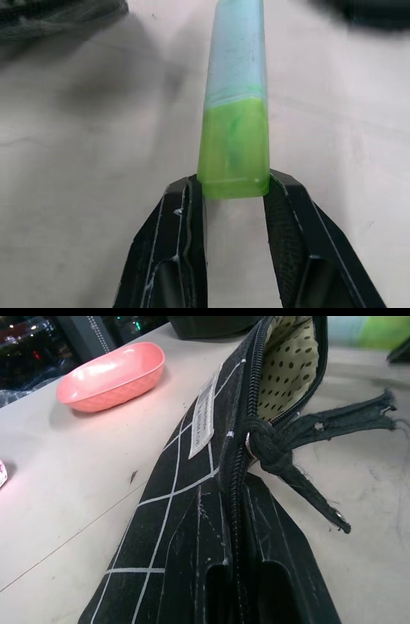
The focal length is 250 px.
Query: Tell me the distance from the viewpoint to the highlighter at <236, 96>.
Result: The highlighter at <236, 96> lies at roughly 93 mm from the camera.
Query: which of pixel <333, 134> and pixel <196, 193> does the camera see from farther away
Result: Comparing pixel <196, 193> and pixel <333, 134>, the more distant object is pixel <333, 134>.
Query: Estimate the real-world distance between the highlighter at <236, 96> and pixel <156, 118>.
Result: Straight-line distance, the highlighter at <236, 96> to pixel <156, 118>: 65 mm.
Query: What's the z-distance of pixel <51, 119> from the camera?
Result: Measured from the camera, pixel <51, 119> is 137 mm away.
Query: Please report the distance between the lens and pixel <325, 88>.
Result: Pixel <325, 88> lies at roughly 178 mm from the camera.
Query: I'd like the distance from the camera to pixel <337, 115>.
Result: Pixel <337, 115> lies at roughly 166 mm from the camera.
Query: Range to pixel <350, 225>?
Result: The scene depth at pixel <350, 225> is 125 mm.
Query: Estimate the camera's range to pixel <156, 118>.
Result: In this image, the depth of pixel <156, 118> is roughly 145 mm.
